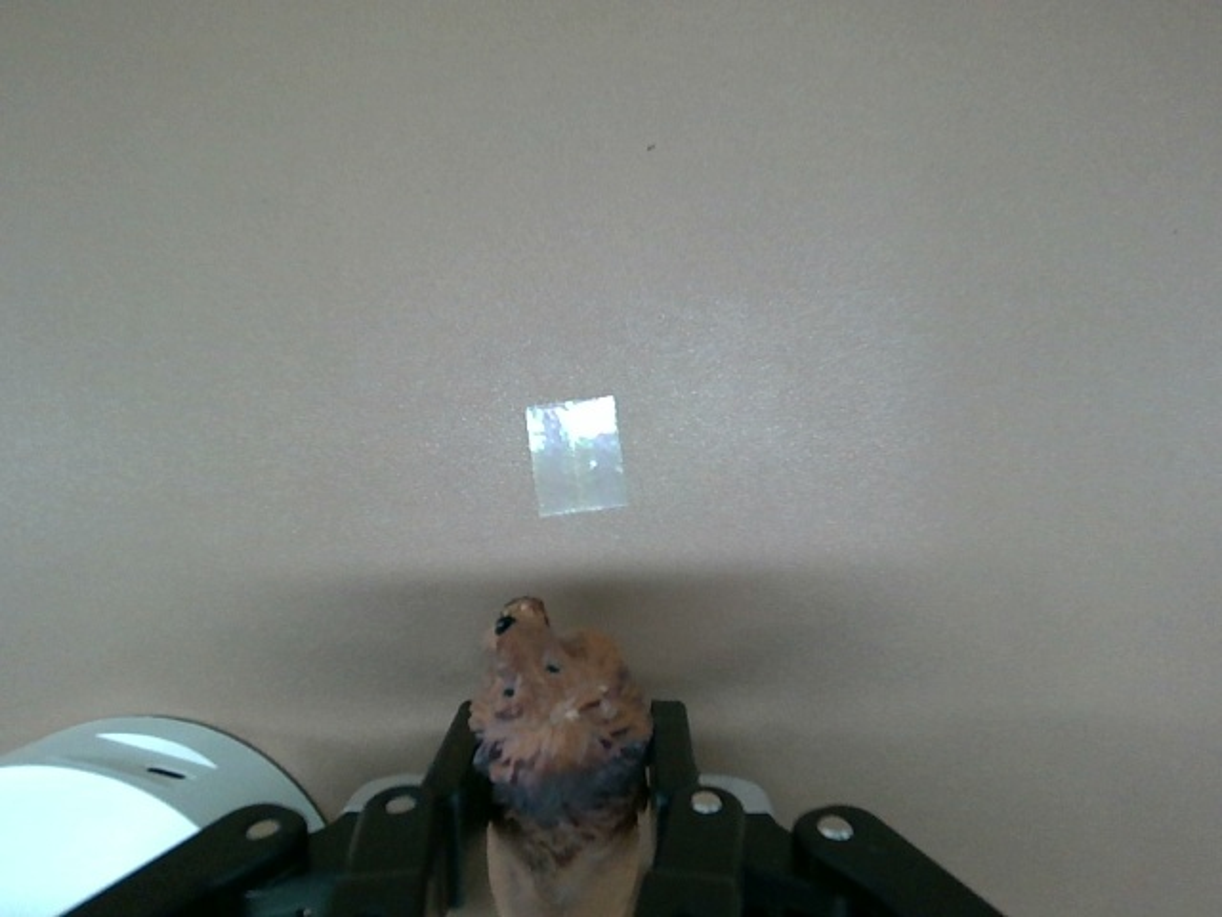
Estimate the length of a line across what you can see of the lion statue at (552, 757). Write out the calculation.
Physical span ≈ 3.0 cm
Endpoints: (474, 757), (646, 757)
Apparent span = 646 - 474 = 172 px
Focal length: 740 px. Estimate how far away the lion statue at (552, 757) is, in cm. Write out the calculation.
Distance = focal length · physical span / apparent span = 740 · 3.0 / 172 = 12.9 cm
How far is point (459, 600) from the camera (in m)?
0.19
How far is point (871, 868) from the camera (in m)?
0.10
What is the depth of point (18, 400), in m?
0.20
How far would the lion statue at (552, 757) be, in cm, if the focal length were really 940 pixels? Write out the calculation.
Distance = focal length · physical span / apparent span = 940 · 3.0 / 172 = 16.4 cm
